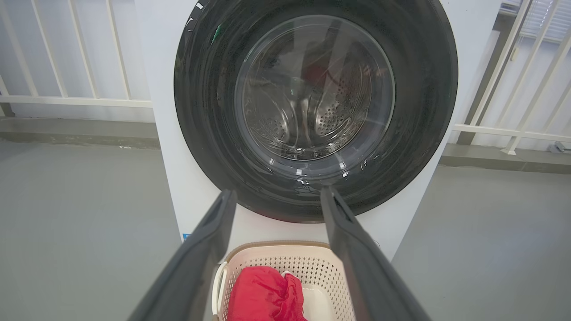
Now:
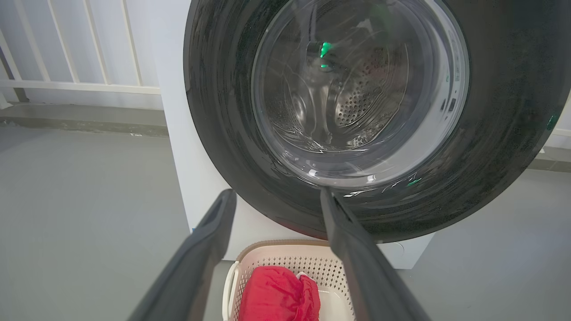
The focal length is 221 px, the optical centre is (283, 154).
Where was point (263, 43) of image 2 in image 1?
[244, 66]
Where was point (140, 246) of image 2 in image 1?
[131, 254]
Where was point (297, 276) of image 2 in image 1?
[282, 275]
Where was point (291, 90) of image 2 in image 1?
[274, 103]
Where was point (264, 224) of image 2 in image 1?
[251, 226]
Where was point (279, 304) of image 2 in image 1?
[264, 299]
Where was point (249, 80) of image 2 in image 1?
[232, 97]
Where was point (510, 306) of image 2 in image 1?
[481, 296]
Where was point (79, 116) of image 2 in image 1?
[67, 129]
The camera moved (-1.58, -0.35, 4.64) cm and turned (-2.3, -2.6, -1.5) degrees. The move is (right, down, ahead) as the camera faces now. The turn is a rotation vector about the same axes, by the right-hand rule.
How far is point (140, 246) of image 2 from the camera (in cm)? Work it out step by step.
In image 1: (131, 254)
Lens distortion: small
Corrected for the turn = (131, 254) rotated by (2.3, 2.6, 1.5) degrees = (145, 237)
Parallax in y = 237 - 246 = -9 px, too small to triangulate
Depth by eye ≈ 57.2 cm
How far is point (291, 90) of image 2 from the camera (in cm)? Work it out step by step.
In image 1: (274, 103)
Lens distortion: small
Corrected for the turn = (274, 103) rotated by (2.3, 2.6, 1.5) degrees = (285, 94)
Parallax in x = 285 - 291 = -6 px, too small to triangulate
Depth by eye ≈ 35.8 cm
